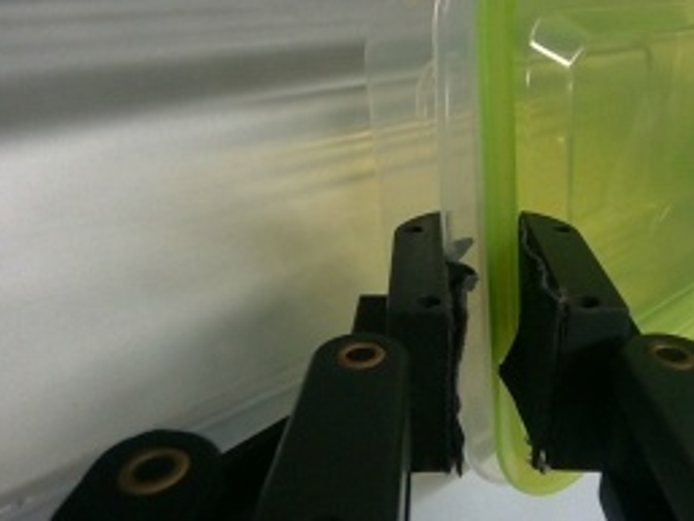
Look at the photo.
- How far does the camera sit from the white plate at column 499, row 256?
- The camera can't see the white plate from here.
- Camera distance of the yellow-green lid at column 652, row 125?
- about 16.2 cm
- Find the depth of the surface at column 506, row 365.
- about 9.4 cm
